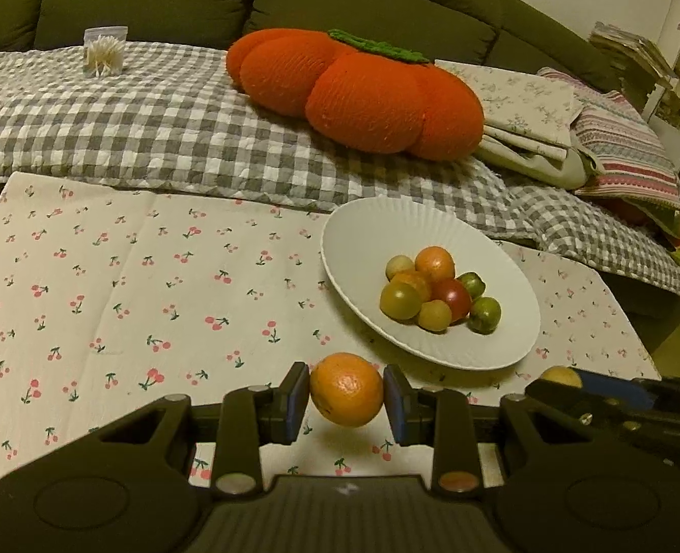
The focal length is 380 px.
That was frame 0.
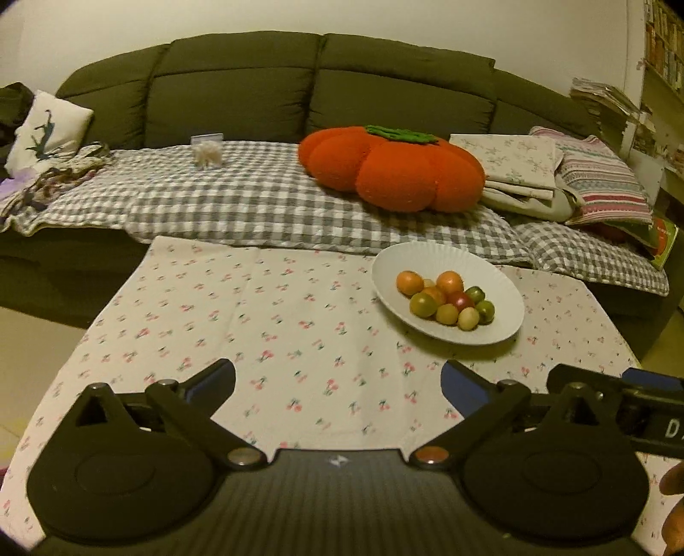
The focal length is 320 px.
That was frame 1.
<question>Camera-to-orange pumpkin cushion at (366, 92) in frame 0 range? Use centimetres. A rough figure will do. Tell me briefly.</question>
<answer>About 36 cm from the camera.</answer>
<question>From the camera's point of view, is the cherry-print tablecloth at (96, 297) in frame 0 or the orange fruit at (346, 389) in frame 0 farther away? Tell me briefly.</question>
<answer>That's the cherry-print tablecloth.</answer>
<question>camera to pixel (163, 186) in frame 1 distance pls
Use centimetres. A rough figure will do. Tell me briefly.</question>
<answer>About 50 cm.</answer>
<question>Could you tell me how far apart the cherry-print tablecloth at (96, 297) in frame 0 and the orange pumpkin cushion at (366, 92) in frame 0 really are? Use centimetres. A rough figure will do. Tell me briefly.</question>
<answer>That's roughly 31 cm.</answer>
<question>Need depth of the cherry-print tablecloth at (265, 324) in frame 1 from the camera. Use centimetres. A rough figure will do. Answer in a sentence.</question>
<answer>The cherry-print tablecloth at (265, 324) in frame 1 sits about 36 cm away.</answer>
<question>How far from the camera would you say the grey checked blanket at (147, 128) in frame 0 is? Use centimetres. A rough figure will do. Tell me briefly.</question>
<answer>Looks like 34 cm.</answer>
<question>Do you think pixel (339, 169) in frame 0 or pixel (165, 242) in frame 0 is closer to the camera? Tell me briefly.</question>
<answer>Pixel (165, 242) in frame 0 is nearer the lens.</answer>
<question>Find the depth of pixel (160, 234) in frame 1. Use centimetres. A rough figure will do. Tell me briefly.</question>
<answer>47 cm.</answer>
